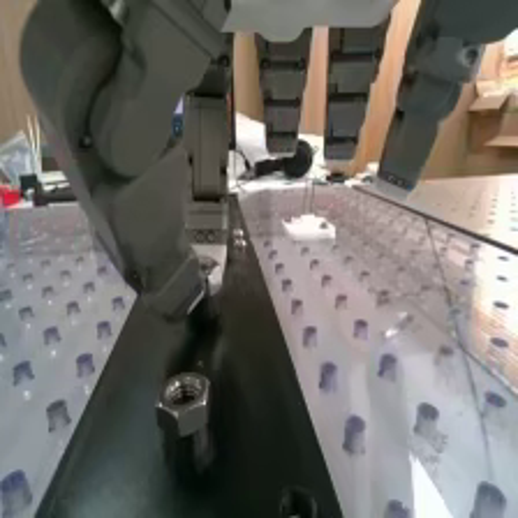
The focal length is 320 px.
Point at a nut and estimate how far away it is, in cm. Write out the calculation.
Location: (188, 408)
Edges: (158, 404), (209, 404)
Span in pixels = 209 − 158 = 51 px
Physical span ≈ 1.2 cm
Distance = focal length × physical span / span in pixels = 320 × 1.2 / 51 = 7.5 cm
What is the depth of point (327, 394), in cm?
11.3
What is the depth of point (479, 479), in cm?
8.3
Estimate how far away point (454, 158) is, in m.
2.99
